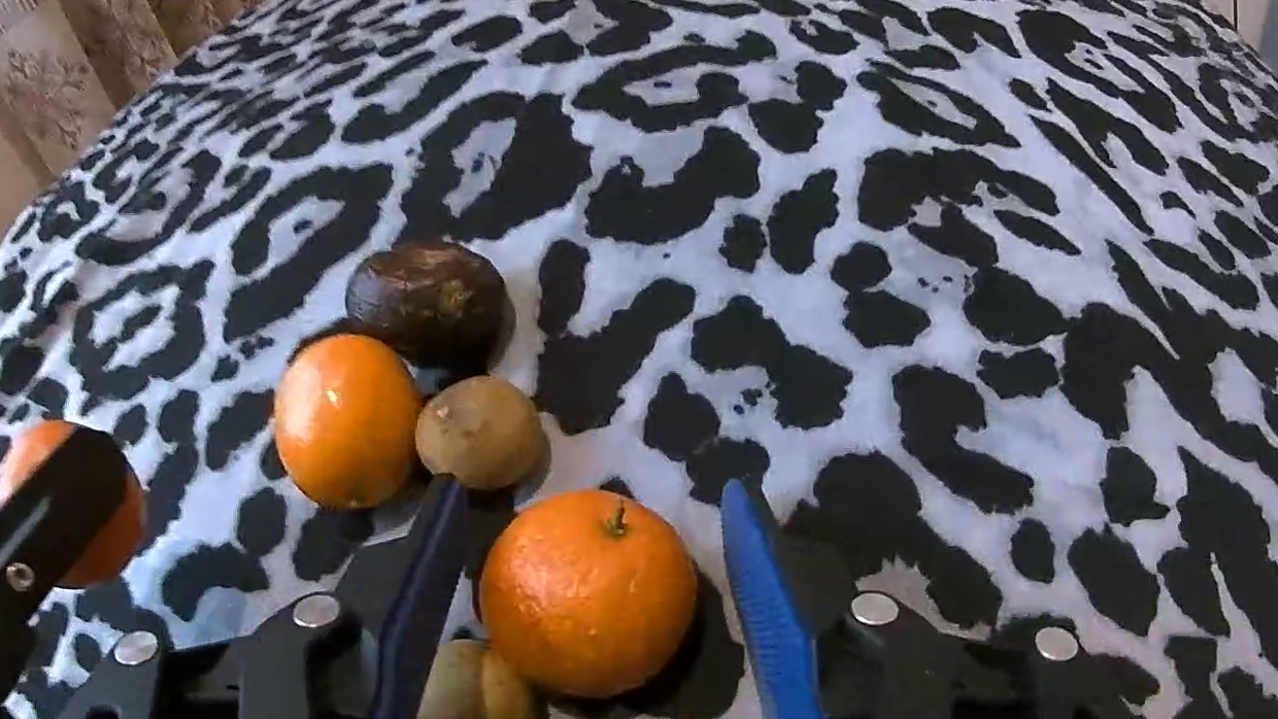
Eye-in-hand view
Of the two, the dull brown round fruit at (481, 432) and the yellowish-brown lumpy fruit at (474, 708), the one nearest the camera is the yellowish-brown lumpy fruit.
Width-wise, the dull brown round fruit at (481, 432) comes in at 2.9 centimeters.
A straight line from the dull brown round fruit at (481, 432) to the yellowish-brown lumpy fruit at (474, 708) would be 5.8 centimeters long.
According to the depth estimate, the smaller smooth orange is 13.2 centimeters from the camera.
